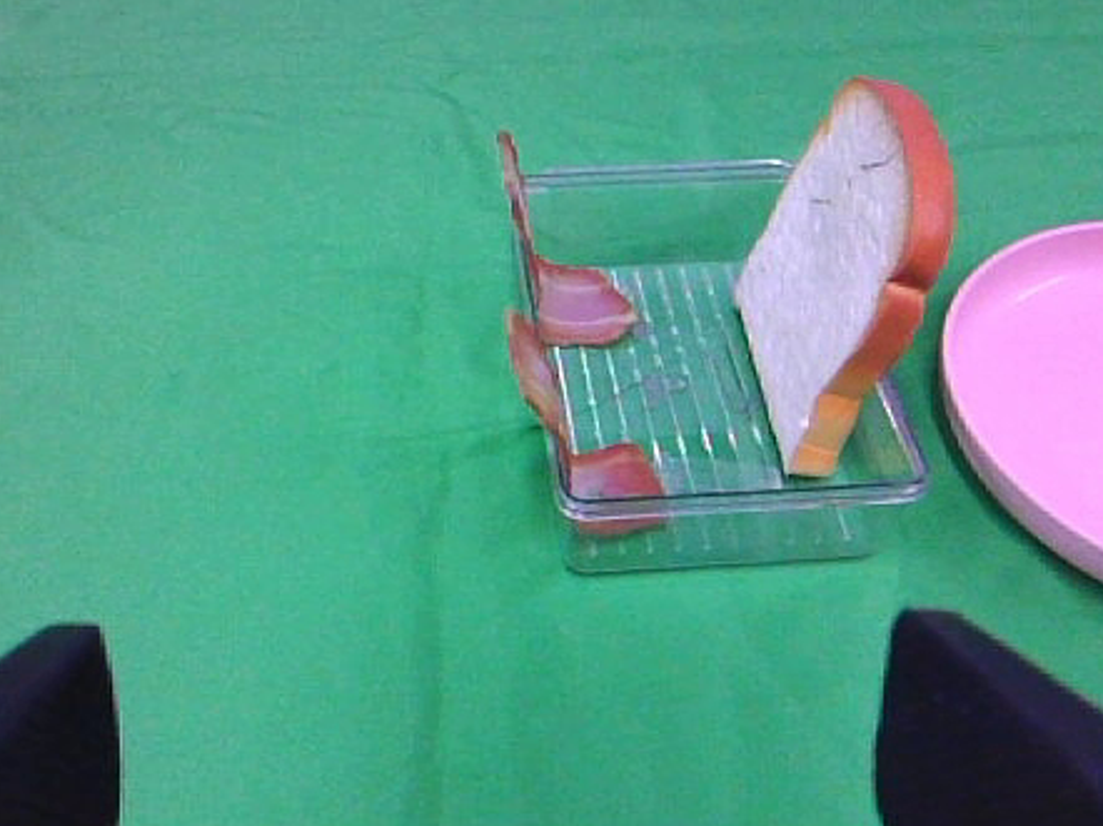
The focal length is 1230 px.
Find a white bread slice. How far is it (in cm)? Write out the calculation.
Pixel: (844, 260)
Edges: (770, 417), (924, 109)
Size in pixels = sqrt((924 - 770)**2 + (417 - 109)**2) = 344 px
Physical size ~ 13.5 cm
Distance = focal length * physical size / size in pixels = 1230 * 13.5 / 344 = 48.3 cm
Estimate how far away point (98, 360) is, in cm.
53.3
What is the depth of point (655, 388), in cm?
52.8
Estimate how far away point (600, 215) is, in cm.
57.1
